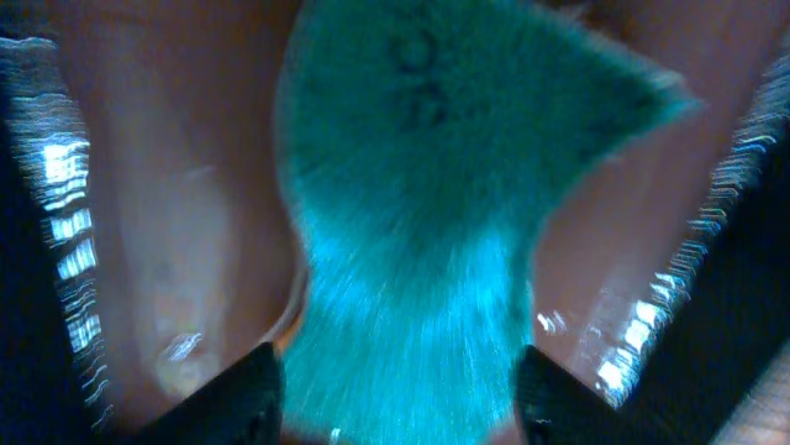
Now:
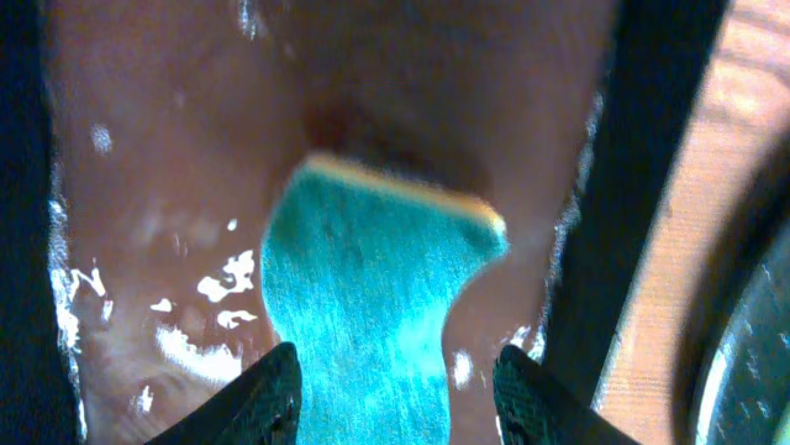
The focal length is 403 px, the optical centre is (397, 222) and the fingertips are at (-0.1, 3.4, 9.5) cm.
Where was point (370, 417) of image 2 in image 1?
[425, 353]
